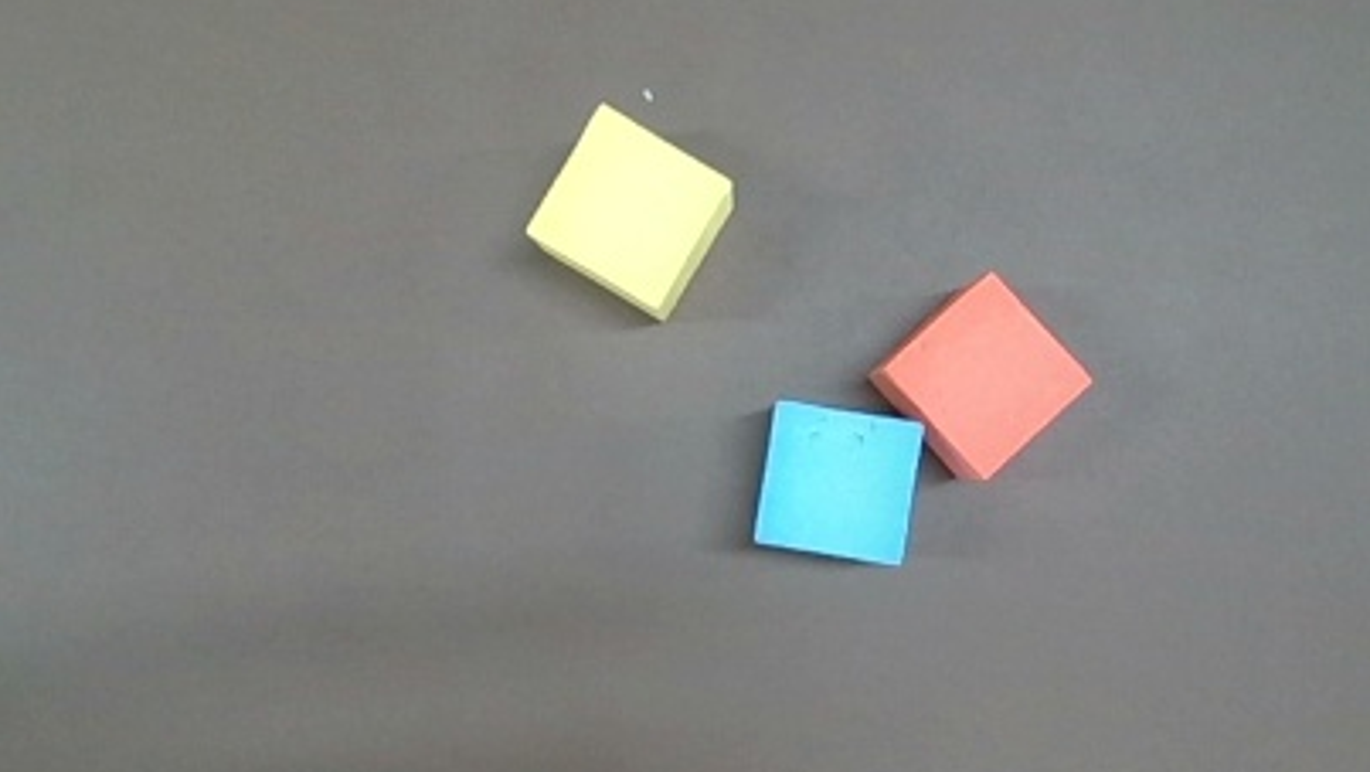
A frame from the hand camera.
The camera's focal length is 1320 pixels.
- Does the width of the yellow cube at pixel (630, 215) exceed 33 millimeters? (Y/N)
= Y
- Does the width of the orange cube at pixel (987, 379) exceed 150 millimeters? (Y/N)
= N
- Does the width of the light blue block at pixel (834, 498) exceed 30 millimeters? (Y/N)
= Y
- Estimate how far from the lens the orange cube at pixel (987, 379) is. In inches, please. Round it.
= 21
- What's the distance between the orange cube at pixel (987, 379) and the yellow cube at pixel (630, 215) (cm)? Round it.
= 16
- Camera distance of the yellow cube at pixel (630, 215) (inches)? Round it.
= 21
